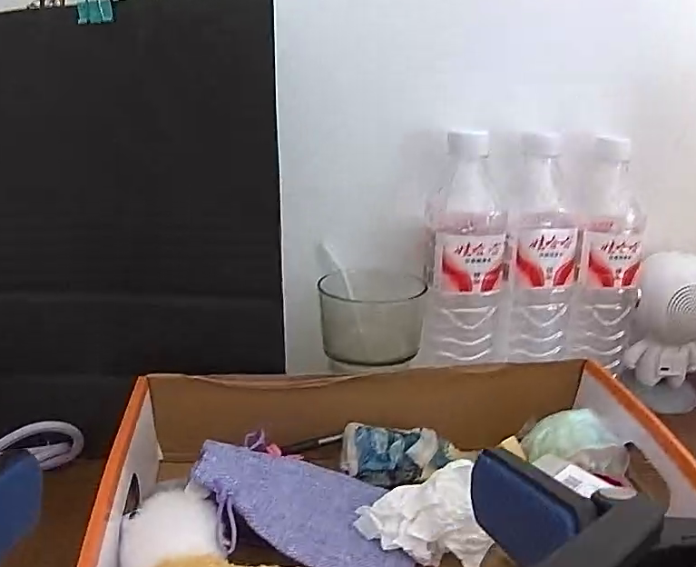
**Question:** Between point column 405, row 13 and point column 254, row 150, what's closest to the camera?
(A) point column 405, row 13 (B) point column 254, row 150
**Answer:** (B)

**Question:** Say whether point column 542, row 520 sits closer to the lens than point column 561, row 112 does.
(A) No (B) Yes
**Answer:** (B)

**Question:** Which is nearer in depth, point column 473, row 535 or point column 649, row 283?
(A) point column 473, row 535 (B) point column 649, row 283
**Answer:** (A)

**Question:** In this picture, how far from the camera is point column 598, row 223?
(A) 0.267 meters (B) 1.041 meters (C) 0.527 meters
**Answer:** (C)

